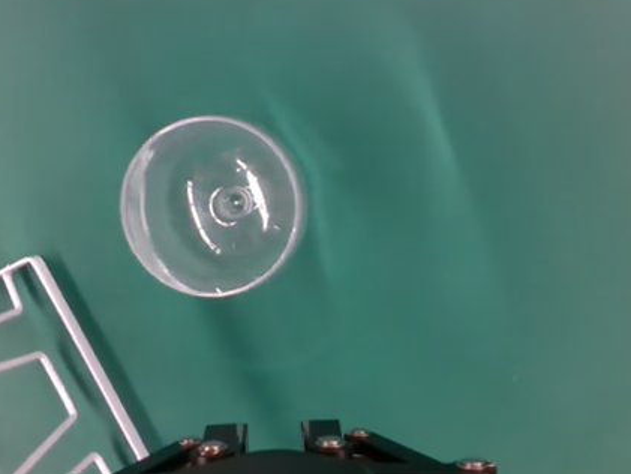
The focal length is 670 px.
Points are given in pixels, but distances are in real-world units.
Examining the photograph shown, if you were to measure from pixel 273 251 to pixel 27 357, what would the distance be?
0.171 meters

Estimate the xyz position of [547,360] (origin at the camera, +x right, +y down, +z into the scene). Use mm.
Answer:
(145, 78, 432)

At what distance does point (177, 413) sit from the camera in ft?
1.415

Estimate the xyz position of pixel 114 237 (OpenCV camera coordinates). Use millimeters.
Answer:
(-127, 0, 421)

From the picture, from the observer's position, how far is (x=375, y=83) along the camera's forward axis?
419 mm

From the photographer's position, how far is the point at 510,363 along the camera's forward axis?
17.01 inches

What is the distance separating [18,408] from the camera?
0.427 meters

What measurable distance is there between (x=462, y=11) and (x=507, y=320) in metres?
0.190

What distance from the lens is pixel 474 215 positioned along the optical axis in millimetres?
425

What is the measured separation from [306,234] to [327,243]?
0.56 inches

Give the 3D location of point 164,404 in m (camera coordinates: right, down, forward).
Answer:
(-0.098, 0.108, 0.430)

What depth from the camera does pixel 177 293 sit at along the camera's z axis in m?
0.425

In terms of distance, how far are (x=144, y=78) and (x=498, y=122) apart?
0.218m

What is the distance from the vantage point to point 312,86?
1.372ft

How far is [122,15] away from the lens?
41.3 centimetres

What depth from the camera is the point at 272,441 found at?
434mm

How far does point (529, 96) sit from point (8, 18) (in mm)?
321

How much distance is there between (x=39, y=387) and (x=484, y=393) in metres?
0.285
